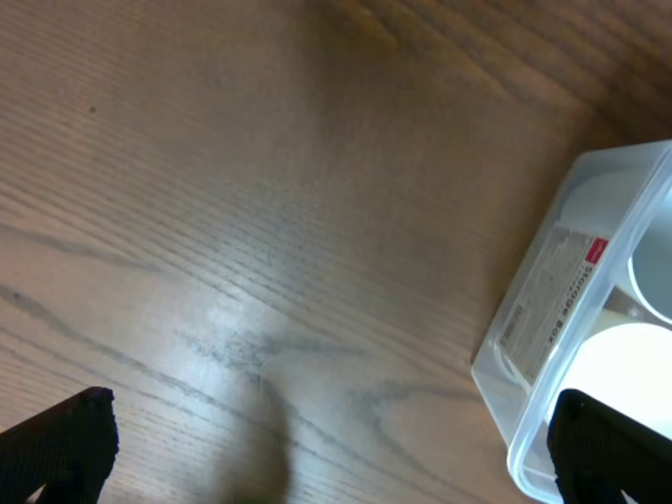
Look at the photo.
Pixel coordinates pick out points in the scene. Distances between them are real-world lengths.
(1) Could you work out the distance between the point at (436,441) and the point at (205,438)? Roughly is fine. Say it as you would aloud.
Solution: Sixteen centimetres.
(2) The point at (436,441) is how far from the camera? Roughly is fine. Say it as you would aloud.
Solution: Thirty-two centimetres.
(3) What distance separates the point at (651,136) from the camera? Roughly is fine. Say it as you would aloud.
Solution: Twenty-eight centimetres.
(4) What's the range from the camera to the point at (93,366)? Roughly is fine. Say it as you would aloud.
Solution: Thirty centimetres.
(5) quick check: the point at (459,101) or the point at (205,438) closer to cam?
Solution: The point at (459,101).
(6) Based on this photo, what's the distance between the point at (651,136) and the point at (590,104)? Roughly is fine. Say it as you would aloud.
Solution: Four centimetres.
(7) So is the point at (590,104) further from the camera than 14 centimetres, would you say?
Solution: Yes.
